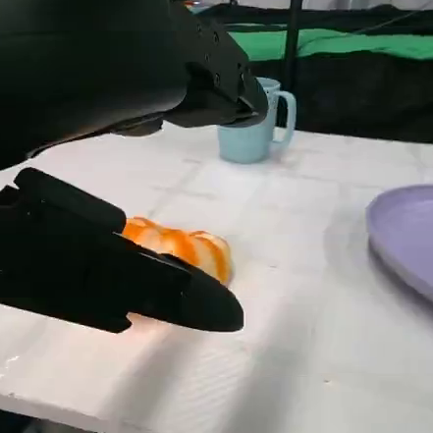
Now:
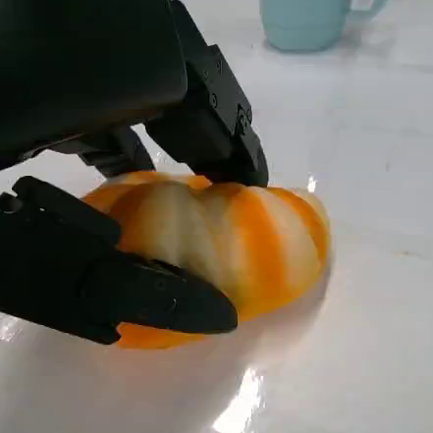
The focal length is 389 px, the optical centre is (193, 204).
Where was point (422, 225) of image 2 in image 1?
[292, 255]
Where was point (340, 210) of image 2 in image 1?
[250, 248]
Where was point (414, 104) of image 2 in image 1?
[304, 197]
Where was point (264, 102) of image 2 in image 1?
[215, 191]
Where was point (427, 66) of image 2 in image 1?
[317, 176]
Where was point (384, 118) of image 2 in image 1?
[284, 203]
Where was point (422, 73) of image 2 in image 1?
[313, 180]
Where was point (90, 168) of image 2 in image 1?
hidden
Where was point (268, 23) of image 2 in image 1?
[221, 144]
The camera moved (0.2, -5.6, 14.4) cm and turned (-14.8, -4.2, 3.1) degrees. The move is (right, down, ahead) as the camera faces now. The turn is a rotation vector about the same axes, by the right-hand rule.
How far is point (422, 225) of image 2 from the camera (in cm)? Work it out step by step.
Match in image 1: (292, 255)
Lens distortion: small
Without the rotation = (292, 255) rotated by (14.8, 4.2, -3.1) degrees = (323, 148)
Parallax in x = 323 - 422 = -99 px
Pixels from centre = 323 - 193 = 130 px
Depth = (focal length * move right - pixels from centre * move ahead) / parallax = (389 * 0.2 - 130 * 14.4) / (-99) = (77.8 - 1872) / (-99) = -1794.2 / (-99) = 18.1 cm
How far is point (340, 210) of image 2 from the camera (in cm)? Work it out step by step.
Match in image 1: (250, 248)
Lens distortion: small
Without the rotation = (250, 248) rotated by (14.8, 4.2, -3.1) degrees = (280, 143)
Parallax in y = 143 - 210 = -67 px
Pixels from centre = 143 - 204 = -61 px
Depth = (focal length * move down - pixels from centre * move ahead) / parallax = (389 * (-5.6) - (-61) * 14.4) / (-67) = (-2178.4 - (-878.4)) / (-67) = -1300 / (-67) = 19.4 cm
